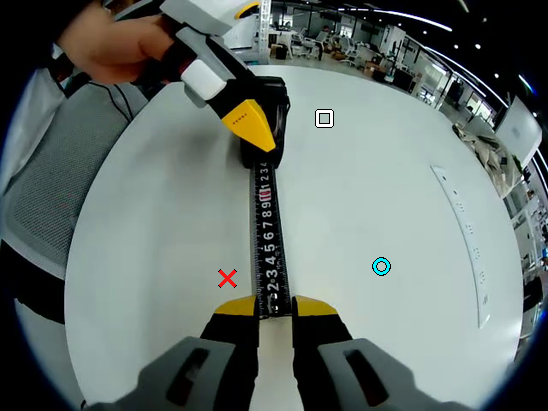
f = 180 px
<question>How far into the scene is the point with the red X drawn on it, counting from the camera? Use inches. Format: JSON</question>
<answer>{"estimate_in": 5.2}</answer>
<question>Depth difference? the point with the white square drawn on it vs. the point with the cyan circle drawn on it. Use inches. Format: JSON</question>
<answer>{"estimate_in": 4.5}</answer>
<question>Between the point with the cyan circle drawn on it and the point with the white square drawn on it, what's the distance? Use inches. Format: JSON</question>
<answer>{"estimate_in": 9.2}</answer>
